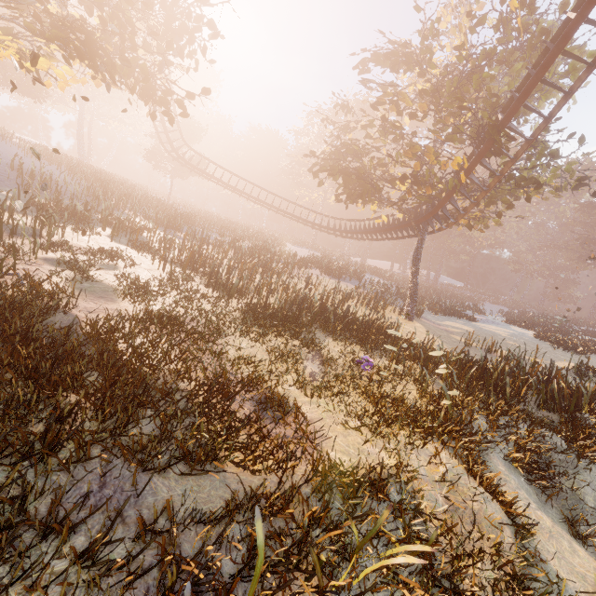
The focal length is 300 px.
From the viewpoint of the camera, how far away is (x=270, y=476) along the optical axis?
4672 millimetres

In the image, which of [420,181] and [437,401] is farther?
[420,181]

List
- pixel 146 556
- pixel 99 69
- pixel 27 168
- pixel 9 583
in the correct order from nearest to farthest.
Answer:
1. pixel 9 583
2. pixel 146 556
3. pixel 99 69
4. pixel 27 168

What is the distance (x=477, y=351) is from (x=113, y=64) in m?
21.0

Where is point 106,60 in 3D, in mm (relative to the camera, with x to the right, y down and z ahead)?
(-6201, -7680, 9656)

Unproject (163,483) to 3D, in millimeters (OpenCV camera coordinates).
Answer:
(-1704, 2353, 3773)

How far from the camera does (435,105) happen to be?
15938mm

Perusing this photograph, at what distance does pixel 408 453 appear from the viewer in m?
5.75

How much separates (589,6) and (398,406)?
14.7 m

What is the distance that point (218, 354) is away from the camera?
7.50 m

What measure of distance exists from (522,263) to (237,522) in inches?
3667

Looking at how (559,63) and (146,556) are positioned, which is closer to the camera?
(146,556)

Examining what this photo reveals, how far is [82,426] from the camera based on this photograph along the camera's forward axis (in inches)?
161

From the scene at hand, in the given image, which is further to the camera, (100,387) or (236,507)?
(100,387)

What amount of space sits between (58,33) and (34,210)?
824 cm

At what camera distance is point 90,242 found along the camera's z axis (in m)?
12.8

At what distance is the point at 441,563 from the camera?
4023 mm

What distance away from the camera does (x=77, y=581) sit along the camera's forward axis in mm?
2389

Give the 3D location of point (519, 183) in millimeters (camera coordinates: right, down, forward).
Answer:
(11342, -5850, 15281)

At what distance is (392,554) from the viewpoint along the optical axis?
3.99m

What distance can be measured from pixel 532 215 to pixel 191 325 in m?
74.5

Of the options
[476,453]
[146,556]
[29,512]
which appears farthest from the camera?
[476,453]

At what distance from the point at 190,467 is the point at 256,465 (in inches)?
40.1
